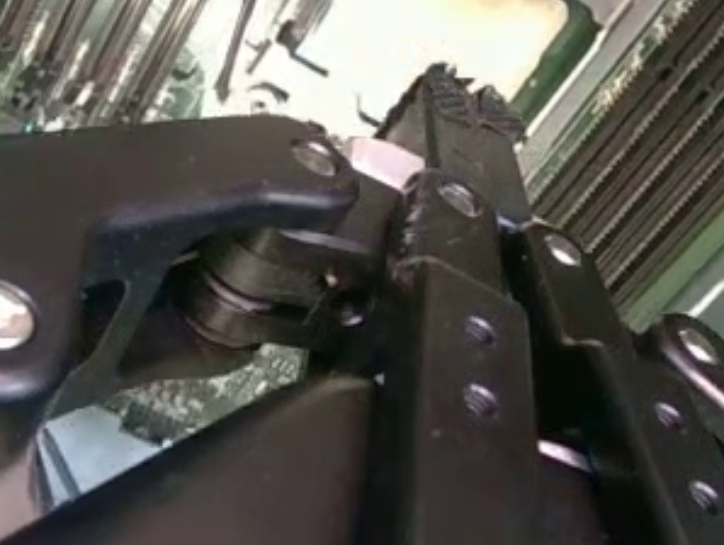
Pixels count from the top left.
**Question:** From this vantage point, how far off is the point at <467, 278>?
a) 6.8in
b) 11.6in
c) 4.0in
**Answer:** c) 4.0in

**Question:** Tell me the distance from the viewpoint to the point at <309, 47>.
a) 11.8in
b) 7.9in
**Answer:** b) 7.9in

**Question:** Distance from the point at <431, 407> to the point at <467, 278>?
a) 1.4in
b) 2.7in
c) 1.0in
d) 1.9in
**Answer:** c) 1.0in

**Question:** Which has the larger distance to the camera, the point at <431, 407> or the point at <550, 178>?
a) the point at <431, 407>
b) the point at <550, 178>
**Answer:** b) the point at <550, 178>

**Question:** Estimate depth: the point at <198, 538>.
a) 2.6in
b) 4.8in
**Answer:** a) 2.6in

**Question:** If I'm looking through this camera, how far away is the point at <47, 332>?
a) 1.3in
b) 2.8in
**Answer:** b) 2.8in

